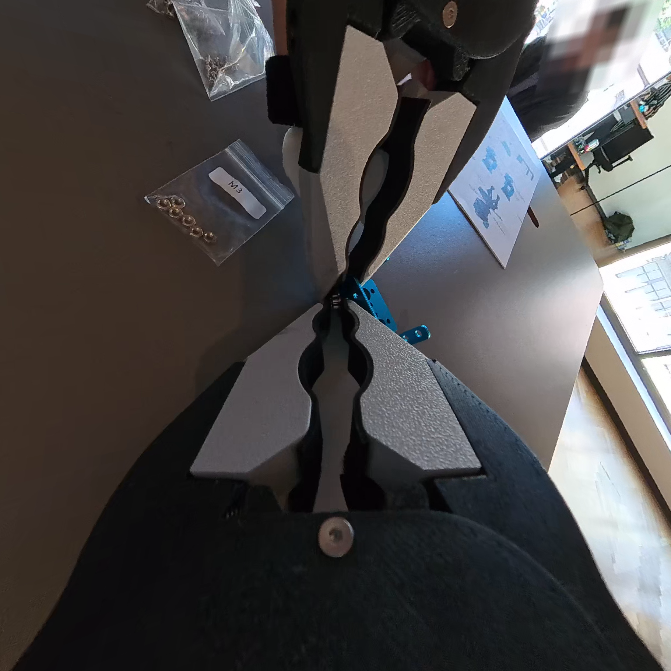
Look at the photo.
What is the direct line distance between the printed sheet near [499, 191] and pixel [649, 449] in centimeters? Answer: 422.8 centimeters
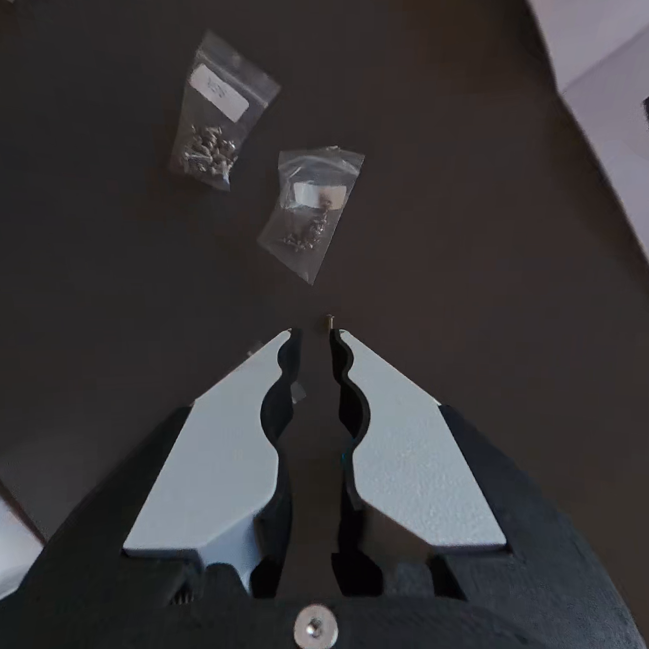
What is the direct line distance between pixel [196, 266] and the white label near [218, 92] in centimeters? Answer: 7.8 centimeters
